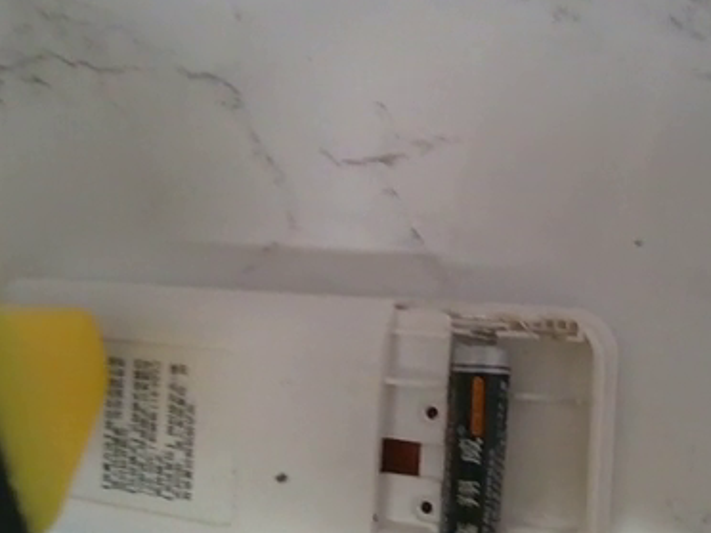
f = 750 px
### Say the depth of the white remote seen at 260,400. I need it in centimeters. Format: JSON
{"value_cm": 13.4}

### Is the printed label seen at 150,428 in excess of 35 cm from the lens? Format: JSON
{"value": false}

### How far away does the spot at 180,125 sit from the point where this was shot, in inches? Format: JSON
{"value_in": 6.5}

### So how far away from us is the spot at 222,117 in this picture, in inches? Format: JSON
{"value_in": 6.4}

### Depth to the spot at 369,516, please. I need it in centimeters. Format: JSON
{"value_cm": 12.4}

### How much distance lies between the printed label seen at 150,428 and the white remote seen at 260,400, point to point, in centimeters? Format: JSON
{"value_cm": 2.4}

